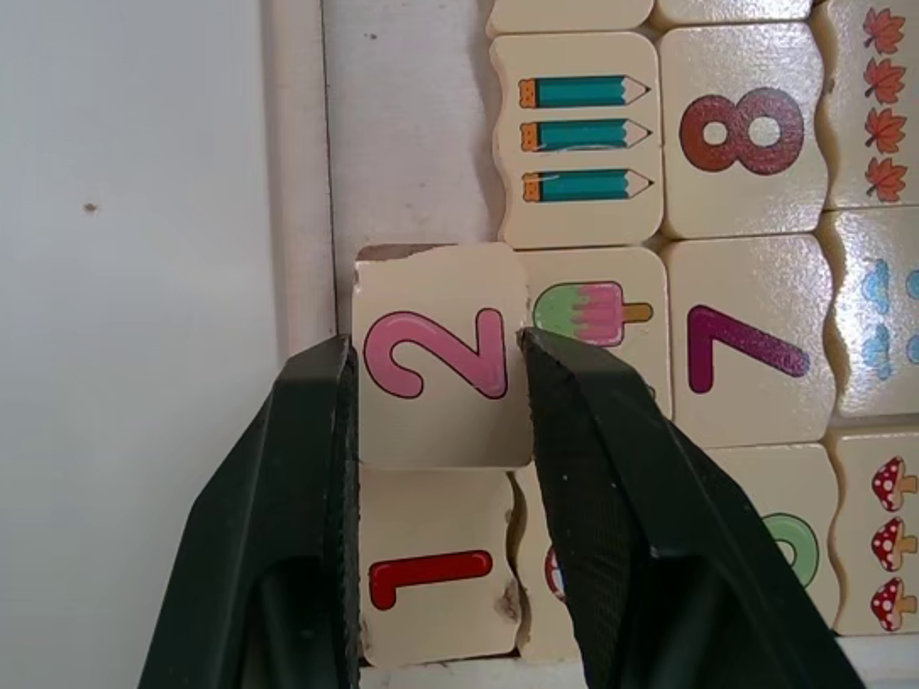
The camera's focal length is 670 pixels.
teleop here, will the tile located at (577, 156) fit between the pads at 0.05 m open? Yes.
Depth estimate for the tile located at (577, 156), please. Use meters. It's 0.110 m away.
